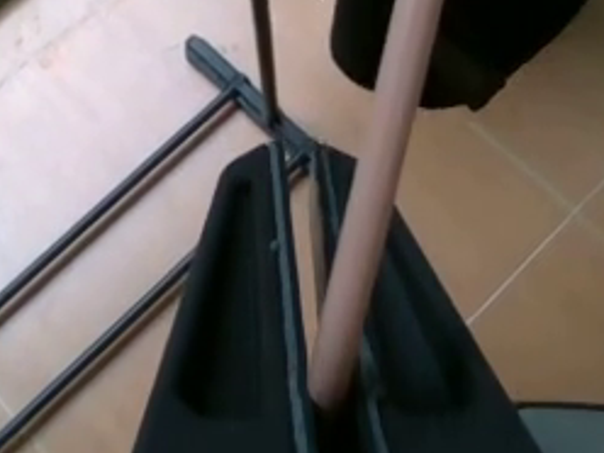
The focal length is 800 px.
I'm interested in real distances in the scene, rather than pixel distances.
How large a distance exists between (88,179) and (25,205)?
0.108m

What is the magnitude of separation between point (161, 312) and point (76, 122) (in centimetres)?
34.8

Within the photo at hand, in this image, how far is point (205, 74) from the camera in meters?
1.280

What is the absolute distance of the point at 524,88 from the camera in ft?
4.253

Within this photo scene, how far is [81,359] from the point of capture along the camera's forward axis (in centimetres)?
114.6

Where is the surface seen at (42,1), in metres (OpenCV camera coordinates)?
(-0.450, -0.390, 1.324)

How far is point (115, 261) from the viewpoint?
3.948 feet

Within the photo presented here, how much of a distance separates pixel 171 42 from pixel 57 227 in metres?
0.363

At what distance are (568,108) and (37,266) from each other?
0.867 meters

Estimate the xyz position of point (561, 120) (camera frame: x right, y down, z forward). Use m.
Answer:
(0.404, -0.169, 1.284)

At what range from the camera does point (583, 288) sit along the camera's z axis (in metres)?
1.202

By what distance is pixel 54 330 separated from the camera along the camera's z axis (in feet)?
3.843

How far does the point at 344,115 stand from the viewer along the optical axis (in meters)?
1.280

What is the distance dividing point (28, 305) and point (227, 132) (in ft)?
1.351

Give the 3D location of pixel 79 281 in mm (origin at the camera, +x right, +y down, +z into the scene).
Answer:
(-345, 83, 1194)

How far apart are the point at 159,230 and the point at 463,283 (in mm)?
468

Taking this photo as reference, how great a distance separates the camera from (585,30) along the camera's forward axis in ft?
4.352

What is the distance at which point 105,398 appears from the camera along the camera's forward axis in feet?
3.760
